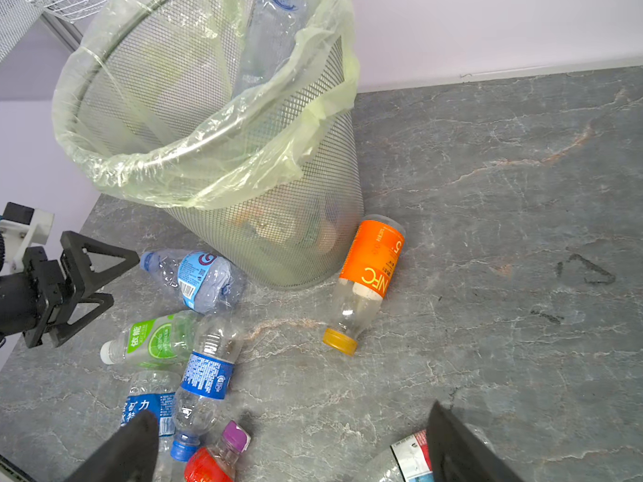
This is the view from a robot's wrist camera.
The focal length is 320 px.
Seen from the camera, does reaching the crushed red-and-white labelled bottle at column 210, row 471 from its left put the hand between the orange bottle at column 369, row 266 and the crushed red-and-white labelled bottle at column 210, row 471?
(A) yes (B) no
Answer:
B
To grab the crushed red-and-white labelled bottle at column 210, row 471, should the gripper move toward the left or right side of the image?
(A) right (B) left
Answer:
B
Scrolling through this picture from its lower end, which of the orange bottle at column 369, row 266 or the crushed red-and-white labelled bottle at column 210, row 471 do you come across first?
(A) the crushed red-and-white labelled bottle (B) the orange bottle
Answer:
A
